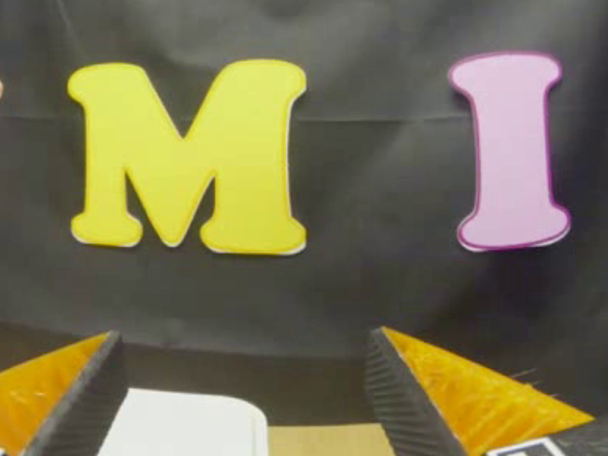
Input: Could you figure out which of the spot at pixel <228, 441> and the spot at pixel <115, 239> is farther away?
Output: spot at pixel <115, 239>
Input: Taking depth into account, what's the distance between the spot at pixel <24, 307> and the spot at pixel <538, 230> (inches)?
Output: 30.6
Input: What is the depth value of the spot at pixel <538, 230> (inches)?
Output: 25.4
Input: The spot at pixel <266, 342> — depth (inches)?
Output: 28.3
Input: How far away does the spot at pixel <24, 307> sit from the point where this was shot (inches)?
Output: 28.1
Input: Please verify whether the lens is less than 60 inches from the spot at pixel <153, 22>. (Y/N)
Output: Y
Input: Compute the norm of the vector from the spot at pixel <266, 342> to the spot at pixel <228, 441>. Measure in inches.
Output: 13.0
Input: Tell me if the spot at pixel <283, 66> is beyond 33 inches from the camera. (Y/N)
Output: N
